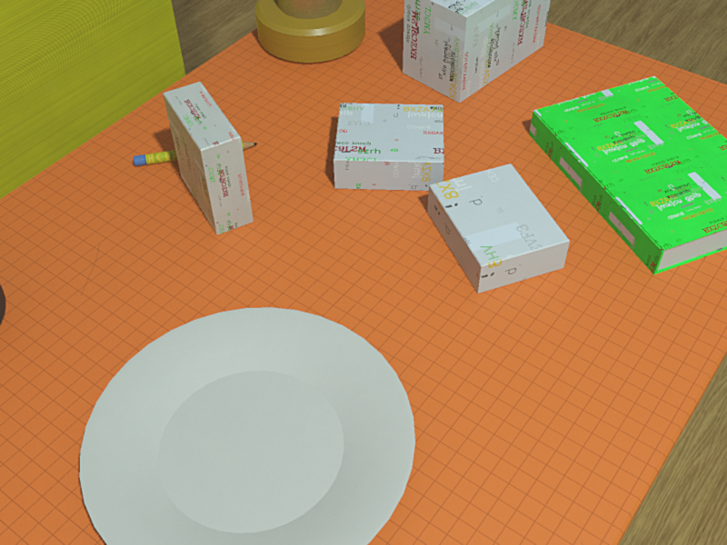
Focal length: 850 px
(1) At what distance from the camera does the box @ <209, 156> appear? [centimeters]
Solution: That's 57.4 cm.
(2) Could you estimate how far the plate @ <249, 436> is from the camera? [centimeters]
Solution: Close to 50.5 cm.
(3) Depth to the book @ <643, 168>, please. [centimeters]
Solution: Looks like 63.3 cm.
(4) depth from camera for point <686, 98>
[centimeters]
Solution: I'd say 73.2 cm.
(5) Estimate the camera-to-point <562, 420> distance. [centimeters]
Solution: 51.5 cm.
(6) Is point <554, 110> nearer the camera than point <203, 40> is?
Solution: yes
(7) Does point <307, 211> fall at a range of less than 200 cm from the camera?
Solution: yes
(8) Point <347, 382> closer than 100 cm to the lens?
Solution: yes
